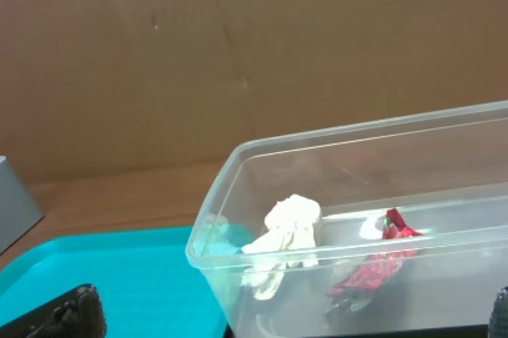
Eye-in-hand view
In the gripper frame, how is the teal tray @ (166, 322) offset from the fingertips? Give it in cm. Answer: It's 11.4 centimeters to the left, 20.8 centimeters down and 19.1 centimeters forward.
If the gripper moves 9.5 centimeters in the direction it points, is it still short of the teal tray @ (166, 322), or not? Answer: yes
